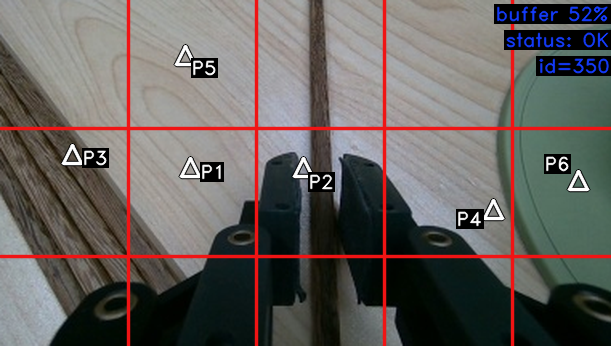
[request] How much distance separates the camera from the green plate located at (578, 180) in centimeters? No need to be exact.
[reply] 12 cm.
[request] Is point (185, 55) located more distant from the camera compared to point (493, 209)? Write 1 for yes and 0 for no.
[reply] 1
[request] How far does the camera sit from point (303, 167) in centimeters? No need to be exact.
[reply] 11 cm.
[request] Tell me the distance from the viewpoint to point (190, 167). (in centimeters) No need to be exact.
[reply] 12 cm.
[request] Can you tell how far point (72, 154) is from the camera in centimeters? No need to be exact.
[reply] 11 cm.
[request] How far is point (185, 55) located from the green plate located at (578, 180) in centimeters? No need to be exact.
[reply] 15 cm.
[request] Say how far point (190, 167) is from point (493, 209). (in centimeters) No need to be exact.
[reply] 10 cm.
